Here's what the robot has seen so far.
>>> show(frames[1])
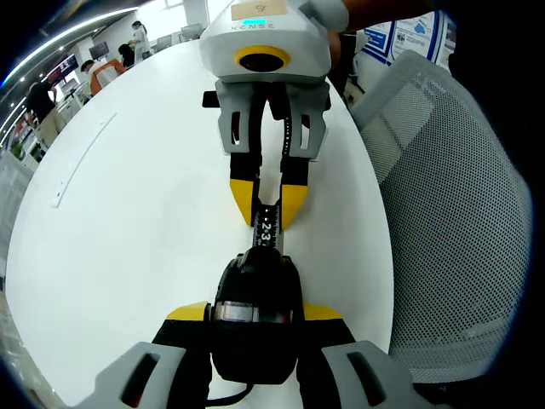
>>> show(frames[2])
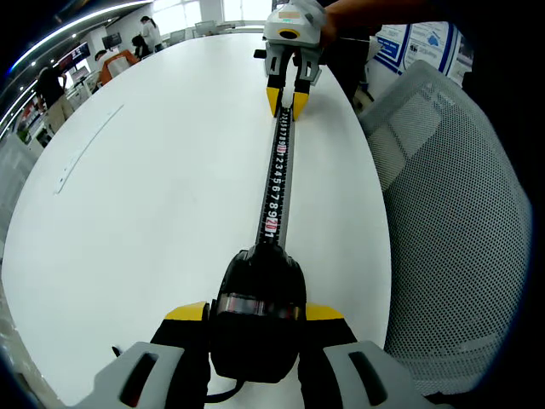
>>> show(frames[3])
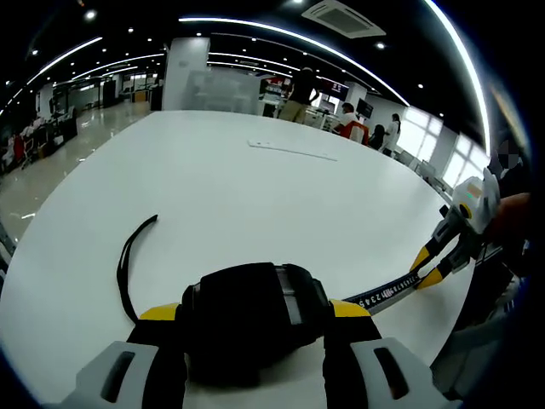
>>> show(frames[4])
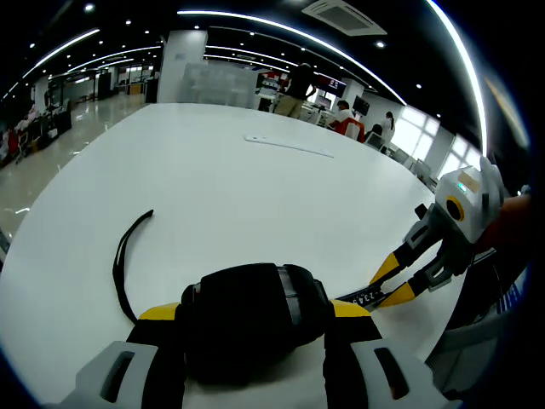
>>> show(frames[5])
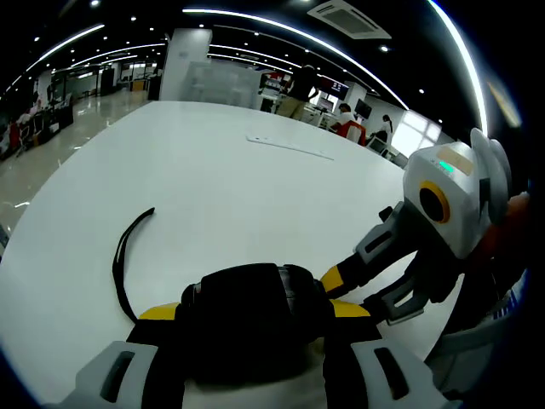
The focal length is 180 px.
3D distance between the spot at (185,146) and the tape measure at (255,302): 0.355m
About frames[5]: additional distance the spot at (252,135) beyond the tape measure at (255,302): 0.398m
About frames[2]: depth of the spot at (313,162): 0.214m
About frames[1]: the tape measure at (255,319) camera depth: 0.074m
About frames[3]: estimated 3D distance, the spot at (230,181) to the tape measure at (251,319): 0.254m
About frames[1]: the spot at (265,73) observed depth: 0.093m
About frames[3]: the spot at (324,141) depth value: 0.691m
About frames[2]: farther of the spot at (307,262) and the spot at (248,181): the spot at (248,181)
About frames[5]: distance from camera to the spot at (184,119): 0.464m
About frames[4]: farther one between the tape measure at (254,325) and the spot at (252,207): the spot at (252,207)
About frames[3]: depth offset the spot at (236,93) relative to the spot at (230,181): 0.674m
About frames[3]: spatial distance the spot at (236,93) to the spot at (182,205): 1.081m
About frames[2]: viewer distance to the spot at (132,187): 0.201m
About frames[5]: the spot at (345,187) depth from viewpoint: 0.377m
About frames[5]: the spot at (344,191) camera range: 0.360m
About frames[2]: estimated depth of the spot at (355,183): 0.201m
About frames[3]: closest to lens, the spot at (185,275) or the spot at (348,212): the spot at (185,275)
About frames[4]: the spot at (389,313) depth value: 0.156m
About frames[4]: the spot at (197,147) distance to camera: 0.340m
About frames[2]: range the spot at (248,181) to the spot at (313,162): 0.086m
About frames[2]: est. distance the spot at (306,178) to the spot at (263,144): 0.076m
